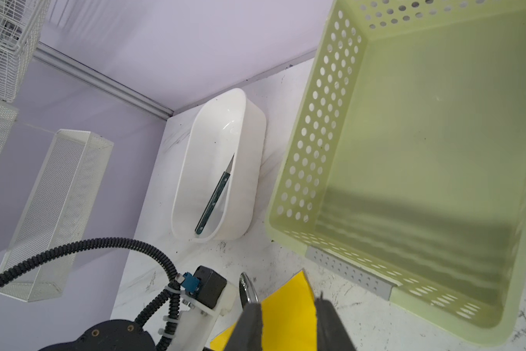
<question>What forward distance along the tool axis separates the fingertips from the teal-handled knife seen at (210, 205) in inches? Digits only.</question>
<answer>12.9</answer>
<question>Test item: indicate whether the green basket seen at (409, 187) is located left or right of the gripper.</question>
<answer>right</answer>
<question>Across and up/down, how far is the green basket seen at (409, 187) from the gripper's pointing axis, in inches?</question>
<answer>5.3 right; 2.2 down</answer>
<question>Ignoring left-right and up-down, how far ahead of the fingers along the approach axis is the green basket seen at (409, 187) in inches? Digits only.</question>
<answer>6.8</answer>
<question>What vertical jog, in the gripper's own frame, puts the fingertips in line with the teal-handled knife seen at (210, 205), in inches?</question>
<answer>7.3 down</answer>
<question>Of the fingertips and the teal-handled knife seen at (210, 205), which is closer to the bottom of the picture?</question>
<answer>the fingertips</answer>
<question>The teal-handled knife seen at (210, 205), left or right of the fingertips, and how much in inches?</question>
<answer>5.1 left</answer>
